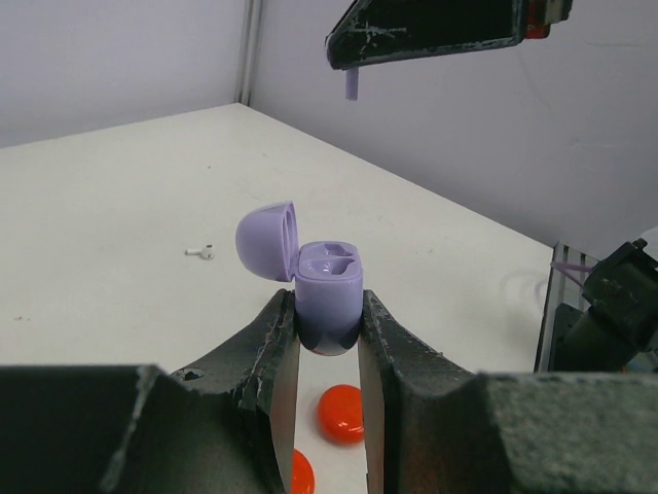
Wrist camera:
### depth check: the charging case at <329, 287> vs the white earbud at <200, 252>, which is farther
The white earbud.

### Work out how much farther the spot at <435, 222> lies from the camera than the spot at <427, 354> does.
Approximately 23 inches.

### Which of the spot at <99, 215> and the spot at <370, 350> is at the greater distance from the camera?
The spot at <99, 215>.

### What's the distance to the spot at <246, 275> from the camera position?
Approximately 18 inches.

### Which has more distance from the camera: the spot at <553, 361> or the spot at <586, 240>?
The spot at <586, 240>.

